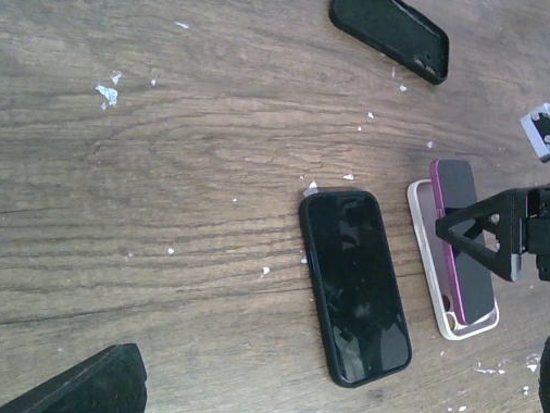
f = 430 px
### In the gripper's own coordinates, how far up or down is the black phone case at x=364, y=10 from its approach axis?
Go 7.7cm up.

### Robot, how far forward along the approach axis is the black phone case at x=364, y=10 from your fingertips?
That'd be 42.0cm.

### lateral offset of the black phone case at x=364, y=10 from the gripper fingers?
Should be 2.6cm right.

